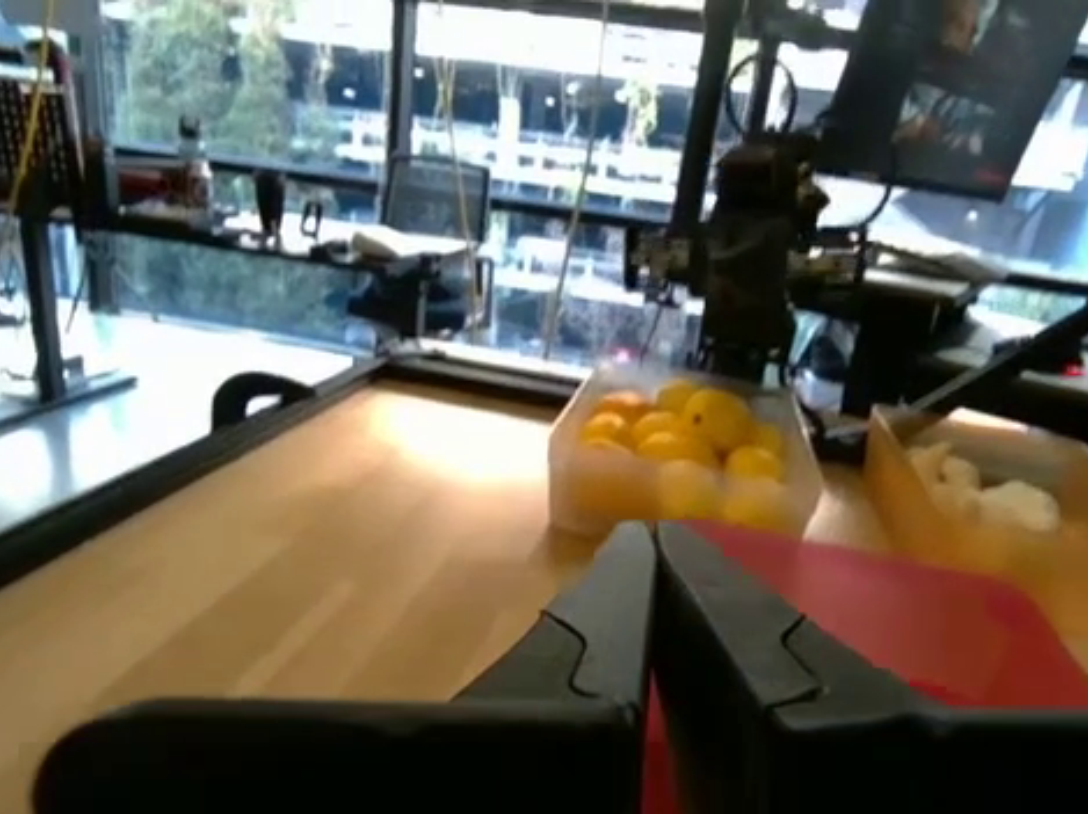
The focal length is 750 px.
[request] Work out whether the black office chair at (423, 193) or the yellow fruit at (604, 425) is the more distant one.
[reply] black office chair
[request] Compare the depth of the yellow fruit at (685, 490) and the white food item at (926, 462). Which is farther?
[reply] white food item
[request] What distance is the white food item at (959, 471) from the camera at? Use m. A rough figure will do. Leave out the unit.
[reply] 0.63
